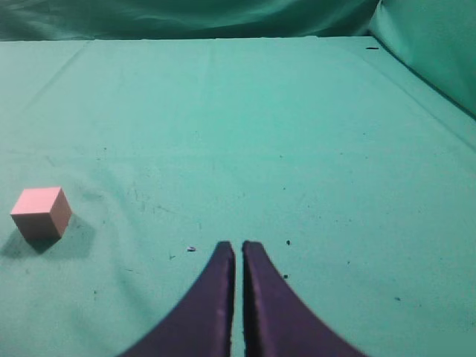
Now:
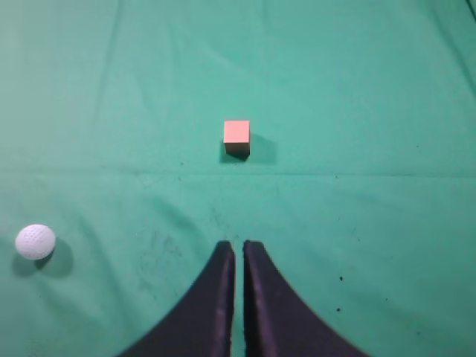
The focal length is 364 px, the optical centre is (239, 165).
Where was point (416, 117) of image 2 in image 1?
[359, 116]
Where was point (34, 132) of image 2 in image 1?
out of view
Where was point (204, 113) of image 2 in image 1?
[140, 112]
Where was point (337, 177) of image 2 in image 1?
[282, 157]
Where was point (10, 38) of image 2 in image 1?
out of view
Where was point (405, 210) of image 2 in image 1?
[359, 181]
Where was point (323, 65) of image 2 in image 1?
[267, 83]
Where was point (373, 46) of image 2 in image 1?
[313, 73]
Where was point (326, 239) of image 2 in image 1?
[270, 206]
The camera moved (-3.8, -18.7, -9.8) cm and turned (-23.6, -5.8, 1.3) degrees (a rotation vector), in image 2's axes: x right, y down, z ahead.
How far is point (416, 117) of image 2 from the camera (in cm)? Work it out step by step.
Same point in image 1: (359, 116)
Lens distortion: small
Corrected for the turn = (359, 116) rotated by (23.6, 5.8, -1.3) degrees = (423, -67)
Parallax in y = -67 - 117 = -184 px
Pixels from centre = -67 - 165 = -232 px
Depth = (focal length * move down - pixels from centre * move ahead) / parallax = (364 * (-18.7) - (-232) * (-9.8)) / (-184) = (-6806.8 - 2273.6) / (-184) = -9080.4 / (-184) = 49.4 cm
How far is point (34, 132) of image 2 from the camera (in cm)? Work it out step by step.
Same point in image 1: out of view, so can't triangulate
Depth ~ 55.0 cm
